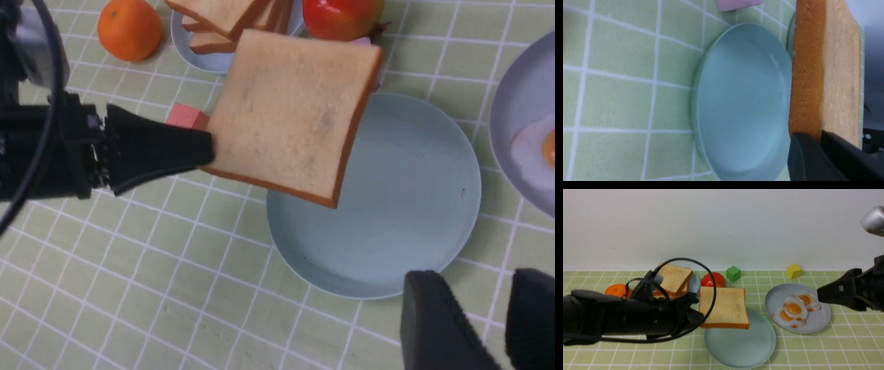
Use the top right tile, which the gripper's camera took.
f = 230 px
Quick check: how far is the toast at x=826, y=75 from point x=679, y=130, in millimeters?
131 millimeters
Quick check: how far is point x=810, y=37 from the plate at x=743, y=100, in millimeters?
155 millimeters
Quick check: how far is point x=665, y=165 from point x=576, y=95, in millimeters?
88 millimeters
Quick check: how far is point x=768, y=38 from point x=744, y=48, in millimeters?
35 millimeters
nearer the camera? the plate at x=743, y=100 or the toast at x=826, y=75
The toast
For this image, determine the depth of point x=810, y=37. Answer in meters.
0.127 meters
